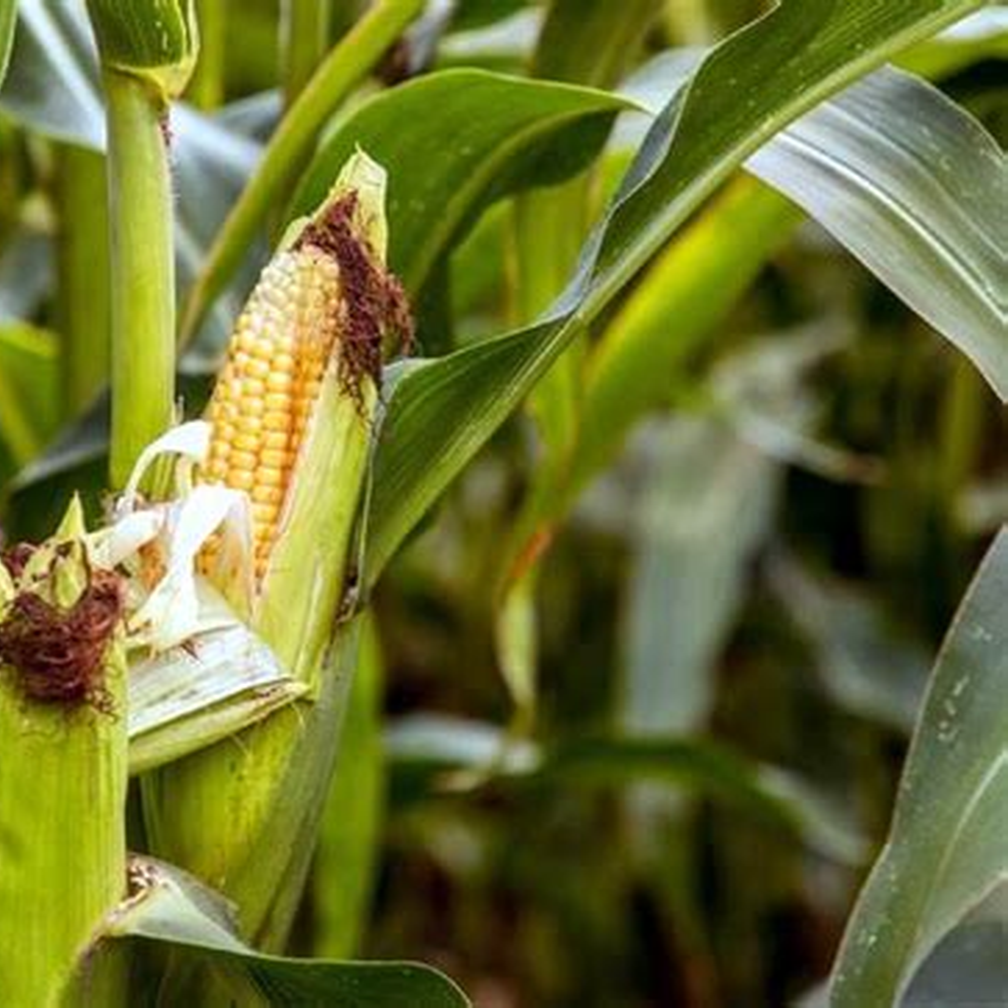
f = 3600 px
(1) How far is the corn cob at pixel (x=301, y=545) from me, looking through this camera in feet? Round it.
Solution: 4 ft
